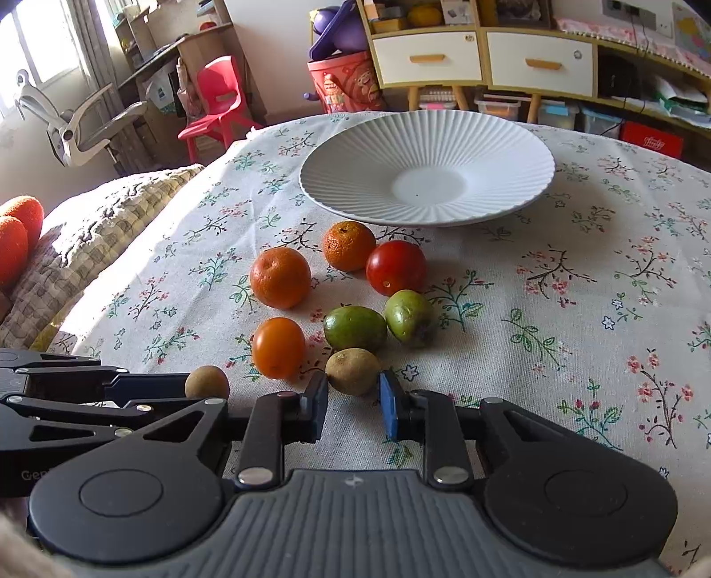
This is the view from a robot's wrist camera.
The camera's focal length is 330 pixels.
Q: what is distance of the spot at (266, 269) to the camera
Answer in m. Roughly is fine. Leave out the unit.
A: 0.20
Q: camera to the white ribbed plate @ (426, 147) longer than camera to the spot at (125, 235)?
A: No.
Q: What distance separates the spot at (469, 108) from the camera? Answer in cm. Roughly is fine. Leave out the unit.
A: 101
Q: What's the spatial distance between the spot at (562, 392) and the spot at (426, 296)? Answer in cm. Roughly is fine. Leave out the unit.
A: 10
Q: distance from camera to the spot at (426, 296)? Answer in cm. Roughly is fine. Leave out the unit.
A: 20
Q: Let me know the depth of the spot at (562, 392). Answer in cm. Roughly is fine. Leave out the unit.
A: 14
